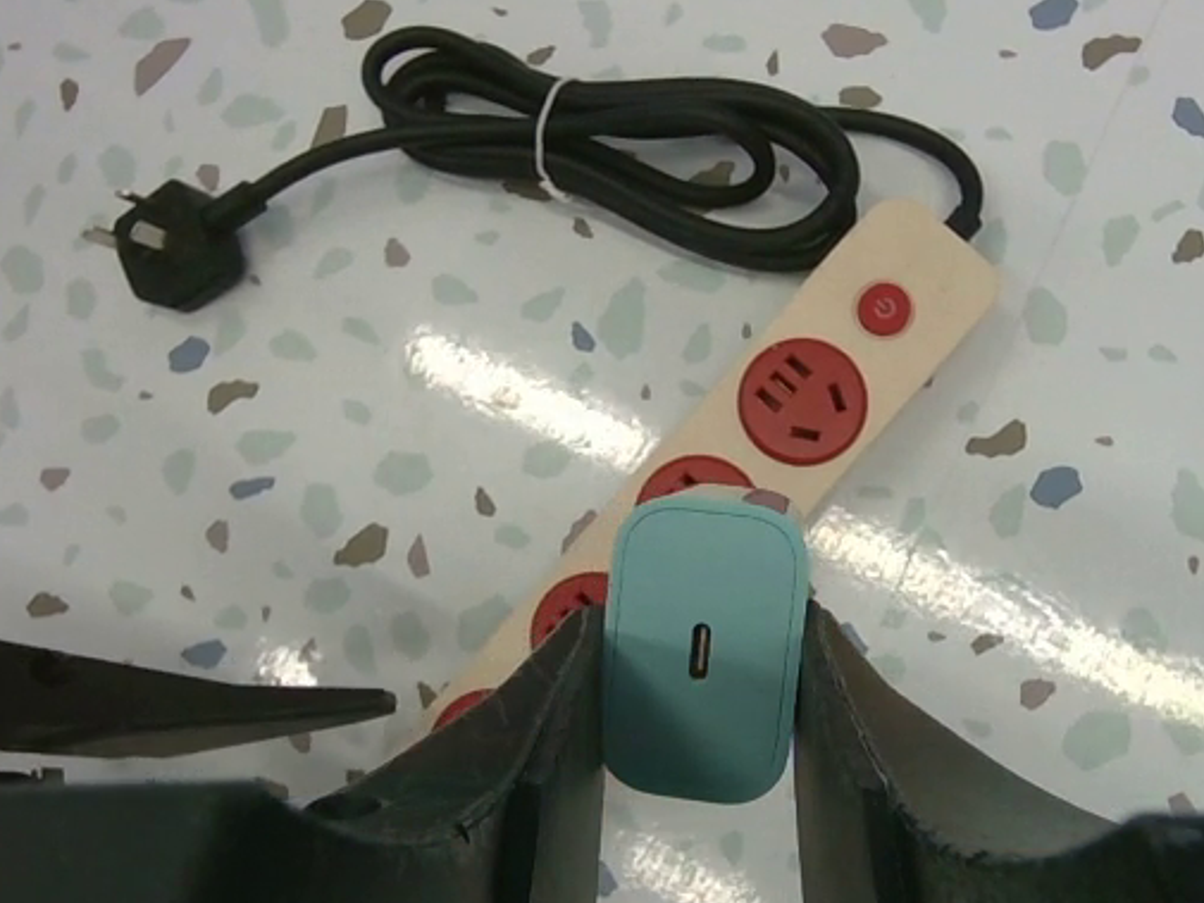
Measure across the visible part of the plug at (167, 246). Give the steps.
Actual size ≈ 4.1 cm
Edges: (151, 304), (185, 184)
Apparent size = √((185 - 151)² + (304 - 184)²) = 125 px
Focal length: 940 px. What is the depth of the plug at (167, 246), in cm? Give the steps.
Distance from the camera = focal length · actual size / apparent size = 940 · 4.1 / 125 = 30.8 cm
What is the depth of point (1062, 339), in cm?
29.3
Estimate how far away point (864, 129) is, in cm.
30.5
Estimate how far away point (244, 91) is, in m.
0.335
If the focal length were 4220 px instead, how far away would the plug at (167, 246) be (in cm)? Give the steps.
Distance from the camera = focal length · actual size / apparent size = 4220 · 4.1 / 125 = 138.4 cm
